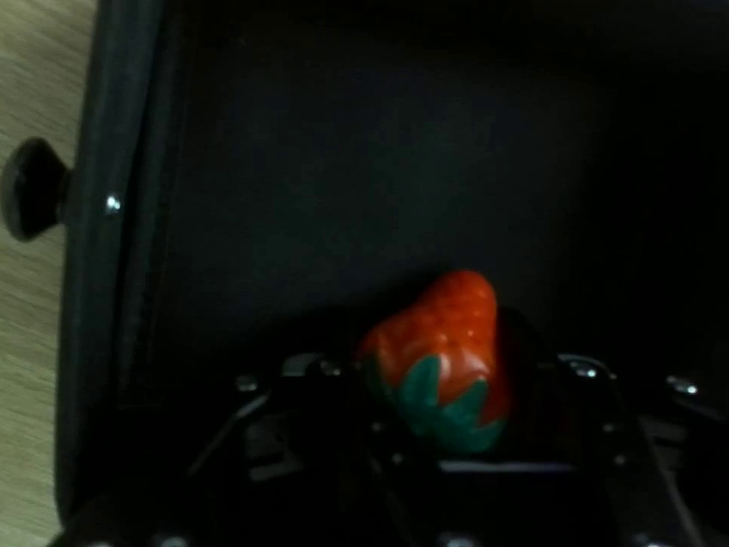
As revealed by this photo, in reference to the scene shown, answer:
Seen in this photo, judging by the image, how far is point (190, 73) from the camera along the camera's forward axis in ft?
0.502

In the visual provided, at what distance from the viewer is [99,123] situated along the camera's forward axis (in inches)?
3.94

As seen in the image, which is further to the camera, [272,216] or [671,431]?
[272,216]

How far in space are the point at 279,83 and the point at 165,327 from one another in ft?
0.265

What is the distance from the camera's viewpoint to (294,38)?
0.526ft

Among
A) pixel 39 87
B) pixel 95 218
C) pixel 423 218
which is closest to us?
pixel 95 218

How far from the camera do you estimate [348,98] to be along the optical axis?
6.60 inches

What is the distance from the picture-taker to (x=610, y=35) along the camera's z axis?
166 mm

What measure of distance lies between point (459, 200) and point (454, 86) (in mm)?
35

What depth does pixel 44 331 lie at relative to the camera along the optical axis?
159mm

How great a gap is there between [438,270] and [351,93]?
2.45 inches

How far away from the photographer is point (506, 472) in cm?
9.8

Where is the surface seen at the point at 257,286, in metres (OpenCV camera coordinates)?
(-0.033, 0.004, 0.170)

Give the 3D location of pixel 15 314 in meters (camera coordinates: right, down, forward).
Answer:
(-0.102, 0.012, 0.157)

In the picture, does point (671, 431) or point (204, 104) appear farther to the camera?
point (204, 104)

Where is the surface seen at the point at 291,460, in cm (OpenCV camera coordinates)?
(-1.6, 4.0, 11.8)

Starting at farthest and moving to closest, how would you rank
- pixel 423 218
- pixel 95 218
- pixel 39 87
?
pixel 423 218 > pixel 39 87 > pixel 95 218

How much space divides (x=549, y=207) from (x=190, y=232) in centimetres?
11.7

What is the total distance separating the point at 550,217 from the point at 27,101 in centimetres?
16.4

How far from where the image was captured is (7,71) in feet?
0.478

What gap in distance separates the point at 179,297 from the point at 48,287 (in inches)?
1.49

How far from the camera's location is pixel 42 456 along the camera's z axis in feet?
0.543

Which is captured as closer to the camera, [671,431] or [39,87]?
[671,431]
